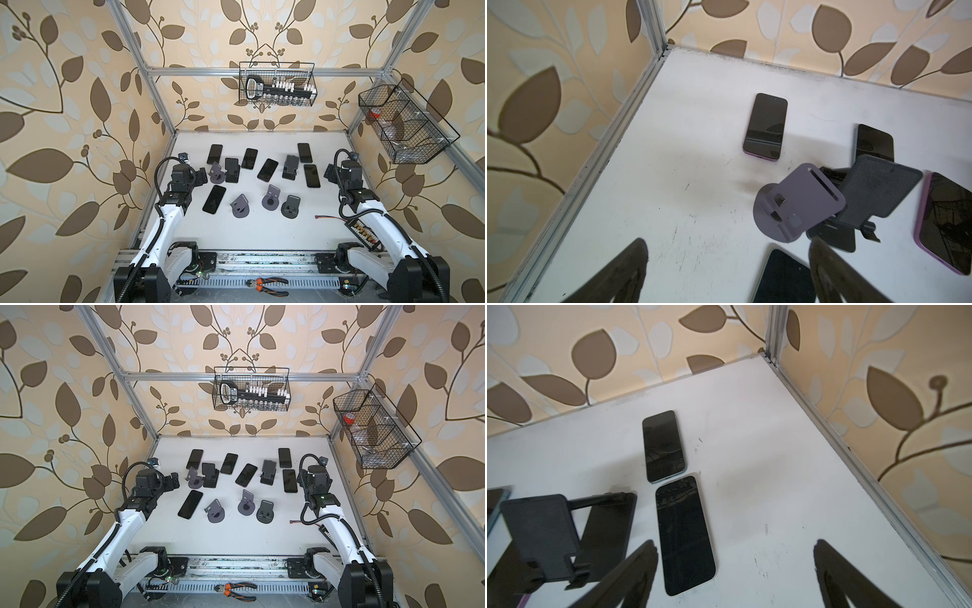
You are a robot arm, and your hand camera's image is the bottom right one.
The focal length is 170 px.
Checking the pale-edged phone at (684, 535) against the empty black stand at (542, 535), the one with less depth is the empty black stand.
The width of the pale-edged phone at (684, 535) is 7.2 centimetres.
